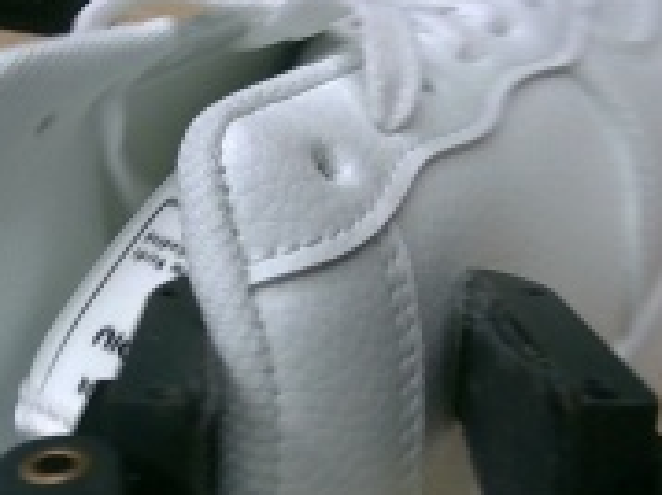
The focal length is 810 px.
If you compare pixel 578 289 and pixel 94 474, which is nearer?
pixel 94 474

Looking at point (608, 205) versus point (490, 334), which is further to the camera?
point (608, 205)

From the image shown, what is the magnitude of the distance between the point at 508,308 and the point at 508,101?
0.134 feet

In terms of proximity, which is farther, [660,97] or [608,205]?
[660,97]

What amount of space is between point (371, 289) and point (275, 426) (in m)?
0.02

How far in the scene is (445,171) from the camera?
0.10m

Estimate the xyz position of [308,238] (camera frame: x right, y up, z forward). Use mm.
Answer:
(-3, 1, 88)

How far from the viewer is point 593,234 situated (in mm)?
131

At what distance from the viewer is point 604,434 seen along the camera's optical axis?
0.229 feet

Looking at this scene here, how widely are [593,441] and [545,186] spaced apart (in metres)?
0.06

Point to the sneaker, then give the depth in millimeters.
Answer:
(523, 116), 120 millimeters

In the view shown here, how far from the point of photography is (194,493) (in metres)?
0.07

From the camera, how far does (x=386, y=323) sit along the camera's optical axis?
3.50 inches

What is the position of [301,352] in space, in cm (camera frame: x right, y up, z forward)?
(-0.3, -1.1, 8.3)

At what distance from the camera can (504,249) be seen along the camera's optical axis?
109mm

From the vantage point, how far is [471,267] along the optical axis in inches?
3.98

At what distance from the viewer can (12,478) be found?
2.50 inches
